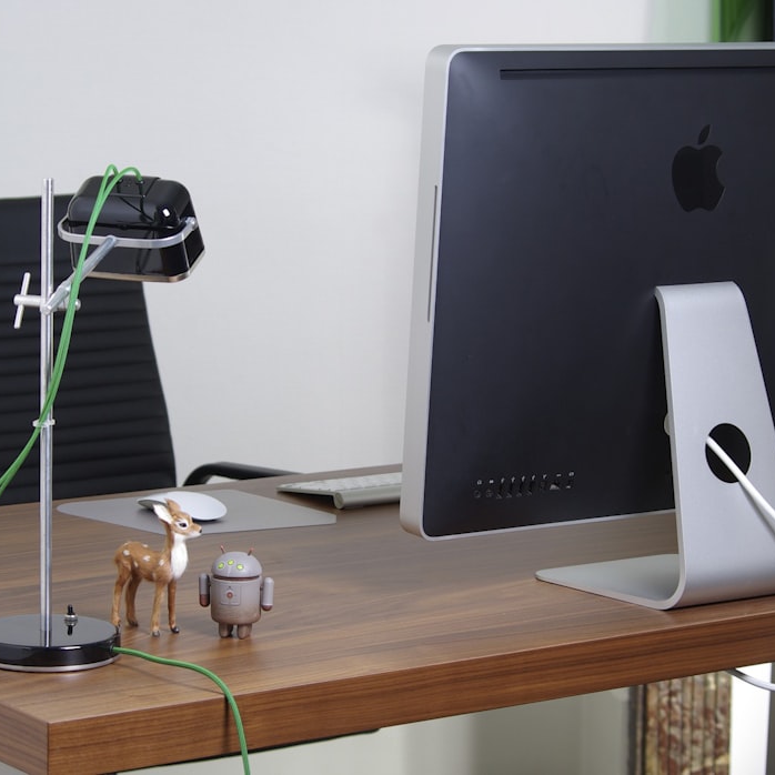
Prompt: The wireless keyboard vs the android robot figurine at (235, 592), which is nearer the lens?
Response: android robot figurine

Prompt: Would the fawn toy at (154, 567) be more than 5 metres from the camera in this shot? (Y/N)
Response: N.

Prompt: Is the desk lamp out past 2.6 metres from the camera? (Y/N)
Response: N.

Prompt: From where this photo was taken, how far away is the green lamp cable at (42, 418), in m? Just the number.
Response: 1.90

Prompt: Between the fawn toy at (154, 567) and the android robot figurine at (235, 592), how far is it, in m? Just the number.
Response: 0.08

Prompt: Checking: how far is the aluminum monitor stand from my camera right now, in m? Just the number.
Response: 2.11

